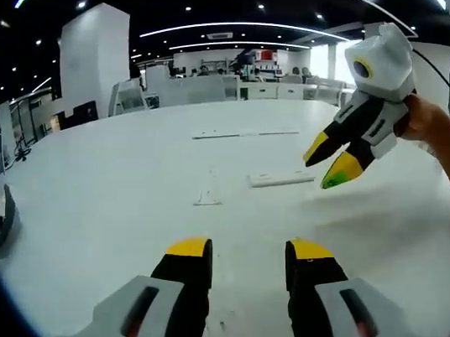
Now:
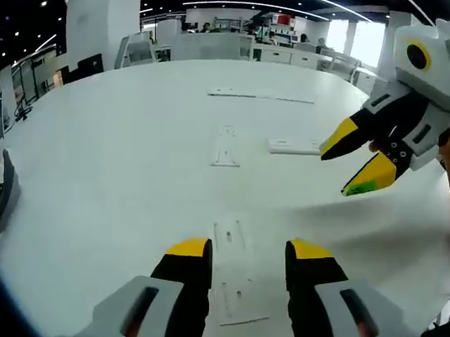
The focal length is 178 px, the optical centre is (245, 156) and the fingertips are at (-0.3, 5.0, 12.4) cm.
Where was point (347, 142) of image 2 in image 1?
[323, 150]
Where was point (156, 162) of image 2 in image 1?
[143, 204]
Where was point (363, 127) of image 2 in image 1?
[332, 136]
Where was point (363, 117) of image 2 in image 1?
[333, 128]
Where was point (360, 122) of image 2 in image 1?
[330, 133]
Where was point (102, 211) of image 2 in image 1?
[94, 247]
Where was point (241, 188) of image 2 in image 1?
[222, 223]
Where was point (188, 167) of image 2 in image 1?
[172, 208]
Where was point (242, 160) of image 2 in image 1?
[224, 197]
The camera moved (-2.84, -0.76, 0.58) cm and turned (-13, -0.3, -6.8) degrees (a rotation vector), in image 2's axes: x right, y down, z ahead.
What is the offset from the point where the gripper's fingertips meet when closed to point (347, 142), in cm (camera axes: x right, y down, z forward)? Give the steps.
Same point in image 1: (323, 150)
Lens distortion: too large to triangulate
Estimated depth ~ 15.1 cm
Right of the camera ~ 9.8 cm
Down from the camera ~ -1.4 cm
Offset = (right, down, depth) - fingertips = (9.8, -1.4, 15.1) - (-0.3, 5.0, 12.4) = (10.1, -6.4, 2.7) cm
Would closing now pinch that exact spot? no
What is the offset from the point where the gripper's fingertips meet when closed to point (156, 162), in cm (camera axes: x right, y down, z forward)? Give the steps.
Same point in image 1: (143, 204)
Lens distortion: too large to triangulate
Estimated depth ~ 23.0 cm
Right of the camera ~ -12.5 cm
Down from the camera ~ 0.9 cm
Offset = (right, down, depth) - fingertips = (-12.5, 0.9, 23.0) - (-0.3, 5.0, 12.4) = (-12.2, -4.1, 10.6) cm
Would closing now pinch that exact spot? no
